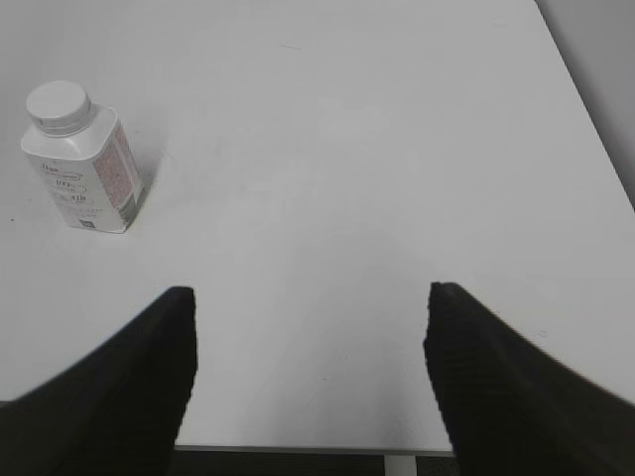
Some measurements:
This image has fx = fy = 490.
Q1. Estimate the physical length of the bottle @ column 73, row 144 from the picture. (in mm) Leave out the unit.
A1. 127

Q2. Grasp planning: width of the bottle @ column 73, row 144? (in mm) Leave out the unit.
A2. 68

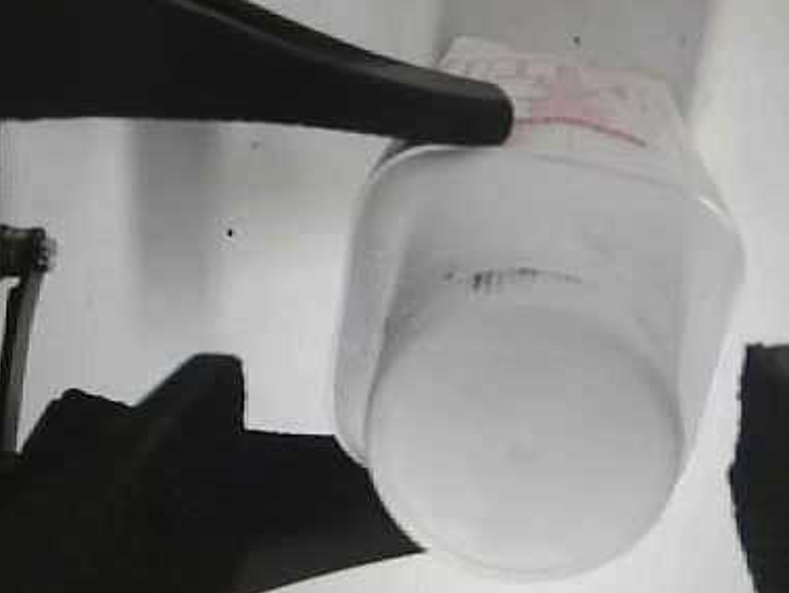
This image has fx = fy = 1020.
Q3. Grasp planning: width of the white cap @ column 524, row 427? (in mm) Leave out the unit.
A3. 38

